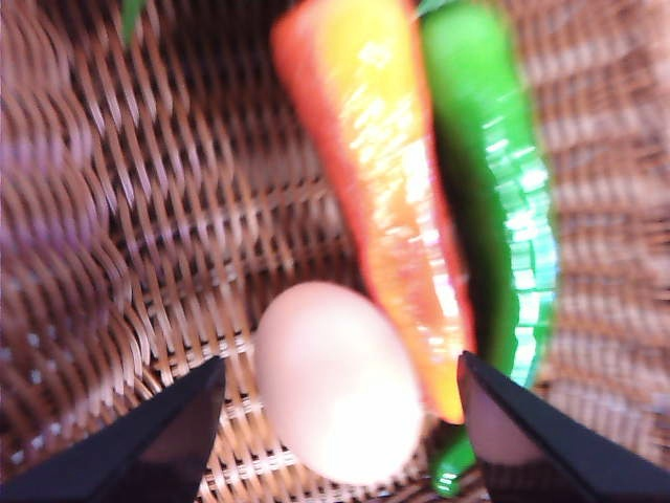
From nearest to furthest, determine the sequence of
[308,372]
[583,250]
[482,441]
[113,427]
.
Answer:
[113,427], [482,441], [308,372], [583,250]

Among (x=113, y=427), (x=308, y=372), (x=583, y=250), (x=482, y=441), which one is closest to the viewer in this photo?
(x=113, y=427)

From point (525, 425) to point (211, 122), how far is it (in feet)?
0.40

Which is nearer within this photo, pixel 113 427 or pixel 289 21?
pixel 113 427

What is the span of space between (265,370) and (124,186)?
70 millimetres

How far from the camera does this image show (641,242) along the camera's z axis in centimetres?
14.4

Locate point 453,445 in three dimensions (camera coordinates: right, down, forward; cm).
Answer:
(3.8, 7.0, 17.1)

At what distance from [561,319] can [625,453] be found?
97 mm

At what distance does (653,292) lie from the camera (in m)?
0.15

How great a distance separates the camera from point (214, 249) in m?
0.15

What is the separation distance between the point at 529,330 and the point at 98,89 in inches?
5.95

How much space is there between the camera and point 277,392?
0.13m

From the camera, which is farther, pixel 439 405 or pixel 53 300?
pixel 439 405

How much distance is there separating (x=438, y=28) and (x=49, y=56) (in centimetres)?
10.8

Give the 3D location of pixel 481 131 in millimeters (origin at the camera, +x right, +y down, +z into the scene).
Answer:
(39, -35, 139)

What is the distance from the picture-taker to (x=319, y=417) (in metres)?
0.13

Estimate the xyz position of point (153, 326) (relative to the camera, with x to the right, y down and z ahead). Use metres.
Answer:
(-0.062, 0.024, 0.151)

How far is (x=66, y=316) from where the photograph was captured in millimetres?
121

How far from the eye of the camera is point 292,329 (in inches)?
5.24

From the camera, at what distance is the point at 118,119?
144 mm

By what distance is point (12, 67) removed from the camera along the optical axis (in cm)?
11.8

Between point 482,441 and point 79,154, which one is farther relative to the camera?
point 79,154

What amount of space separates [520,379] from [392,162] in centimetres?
8.4
